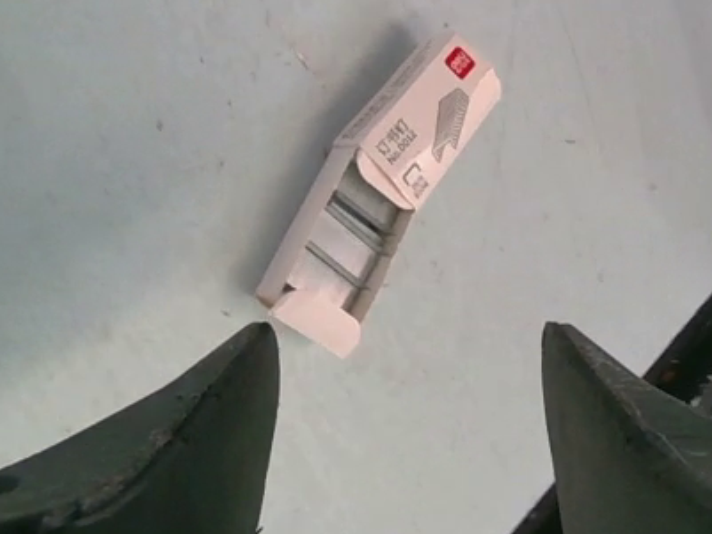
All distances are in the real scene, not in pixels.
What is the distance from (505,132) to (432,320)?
0.257 feet

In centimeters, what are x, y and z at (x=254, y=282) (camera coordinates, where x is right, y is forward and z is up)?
(-2.8, 22.0, -0.4)

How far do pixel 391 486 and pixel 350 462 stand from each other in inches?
0.78

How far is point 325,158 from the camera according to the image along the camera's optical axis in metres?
0.234

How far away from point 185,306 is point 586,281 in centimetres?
17.7

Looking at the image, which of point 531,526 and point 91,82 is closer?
point 91,82

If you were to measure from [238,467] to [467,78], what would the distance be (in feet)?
0.527

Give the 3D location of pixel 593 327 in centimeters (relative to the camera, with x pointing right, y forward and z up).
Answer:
(10.1, 31.7, -2.6)

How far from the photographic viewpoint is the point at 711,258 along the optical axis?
37.7cm

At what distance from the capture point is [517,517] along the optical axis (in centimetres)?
28.8

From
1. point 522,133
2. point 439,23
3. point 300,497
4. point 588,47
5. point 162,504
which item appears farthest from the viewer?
point 588,47

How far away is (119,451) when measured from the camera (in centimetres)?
8.7

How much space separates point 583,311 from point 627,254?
0.133 ft

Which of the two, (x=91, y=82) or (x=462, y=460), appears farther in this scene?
(x=462, y=460)

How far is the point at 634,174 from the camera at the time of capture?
33.6 centimetres

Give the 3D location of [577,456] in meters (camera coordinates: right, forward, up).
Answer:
(0.033, 0.113, -0.028)

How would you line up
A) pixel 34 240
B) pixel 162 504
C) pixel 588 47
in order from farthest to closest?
pixel 588 47 > pixel 34 240 > pixel 162 504

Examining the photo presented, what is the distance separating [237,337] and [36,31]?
0.101 meters

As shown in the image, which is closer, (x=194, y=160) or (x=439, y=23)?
(x=194, y=160)

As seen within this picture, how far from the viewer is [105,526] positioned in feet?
0.227

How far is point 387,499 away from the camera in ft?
0.819

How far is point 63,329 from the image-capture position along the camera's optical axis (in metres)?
0.189

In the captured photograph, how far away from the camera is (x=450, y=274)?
0.874 ft
